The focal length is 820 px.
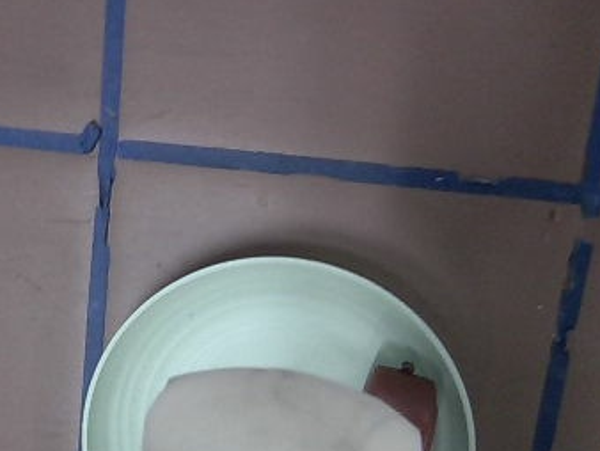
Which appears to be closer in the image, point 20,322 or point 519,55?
point 519,55

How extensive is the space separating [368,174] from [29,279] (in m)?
0.186

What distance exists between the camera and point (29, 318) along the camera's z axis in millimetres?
431

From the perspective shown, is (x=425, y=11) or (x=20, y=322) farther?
(x=20, y=322)

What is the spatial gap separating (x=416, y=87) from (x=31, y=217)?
20.6 centimetres

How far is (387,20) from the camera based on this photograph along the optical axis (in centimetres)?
40.5

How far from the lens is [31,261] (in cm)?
42.7

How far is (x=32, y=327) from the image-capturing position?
0.432 metres

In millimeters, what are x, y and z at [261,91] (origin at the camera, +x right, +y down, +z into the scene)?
(-19, -66, 411)

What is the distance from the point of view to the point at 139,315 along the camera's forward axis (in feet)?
1.316

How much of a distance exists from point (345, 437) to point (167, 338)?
276mm

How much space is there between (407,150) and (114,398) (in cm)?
19.6

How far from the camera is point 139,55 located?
16.15 inches

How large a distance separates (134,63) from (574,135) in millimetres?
216

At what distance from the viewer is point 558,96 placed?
1.337 ft

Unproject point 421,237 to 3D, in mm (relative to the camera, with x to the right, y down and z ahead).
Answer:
(60, 6, 419)

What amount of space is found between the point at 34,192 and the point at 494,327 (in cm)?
24.6

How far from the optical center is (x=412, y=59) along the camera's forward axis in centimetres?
40.7

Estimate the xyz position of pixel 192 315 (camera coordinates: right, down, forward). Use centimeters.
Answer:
(-5.6, 4.6, 42.2)

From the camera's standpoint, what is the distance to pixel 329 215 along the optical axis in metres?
0.419
